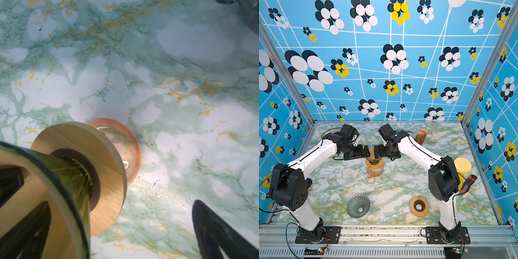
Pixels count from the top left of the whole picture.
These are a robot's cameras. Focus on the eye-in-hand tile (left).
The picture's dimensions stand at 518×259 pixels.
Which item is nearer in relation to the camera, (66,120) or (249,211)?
(249,211)

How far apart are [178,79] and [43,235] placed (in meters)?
0.191

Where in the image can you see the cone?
(72, 179)

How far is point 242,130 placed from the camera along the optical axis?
0.581 ft

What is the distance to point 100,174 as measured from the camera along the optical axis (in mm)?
119

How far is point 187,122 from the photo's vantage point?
0.190m

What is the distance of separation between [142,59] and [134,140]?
0.102 m

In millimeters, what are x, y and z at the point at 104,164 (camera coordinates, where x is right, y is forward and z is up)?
(-20, 117, -27)

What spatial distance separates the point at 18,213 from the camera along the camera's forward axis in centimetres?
10.4

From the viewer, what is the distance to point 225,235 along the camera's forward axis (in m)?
0.070

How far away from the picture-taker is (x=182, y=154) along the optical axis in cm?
19.8

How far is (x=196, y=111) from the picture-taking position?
0.609 ft

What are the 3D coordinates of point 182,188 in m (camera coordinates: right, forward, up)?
(0.072, 0.206, -0.076)

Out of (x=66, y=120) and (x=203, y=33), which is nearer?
(x=203, y=33)

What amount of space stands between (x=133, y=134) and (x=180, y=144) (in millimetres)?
64

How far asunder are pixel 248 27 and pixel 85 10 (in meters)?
0.201

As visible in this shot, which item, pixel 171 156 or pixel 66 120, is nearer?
pixel 171 156

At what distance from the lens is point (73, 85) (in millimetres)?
222
